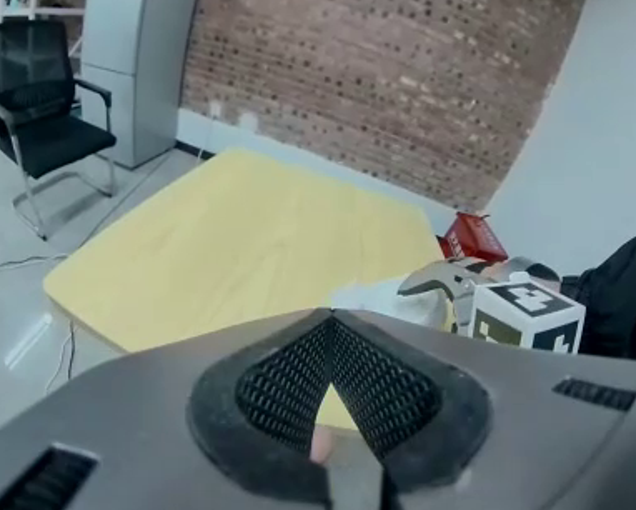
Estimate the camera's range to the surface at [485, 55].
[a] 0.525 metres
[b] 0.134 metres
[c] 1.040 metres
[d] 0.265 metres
c

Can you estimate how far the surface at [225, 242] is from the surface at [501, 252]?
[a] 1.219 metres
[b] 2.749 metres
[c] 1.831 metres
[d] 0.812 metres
a

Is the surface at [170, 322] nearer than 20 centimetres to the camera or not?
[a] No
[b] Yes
a

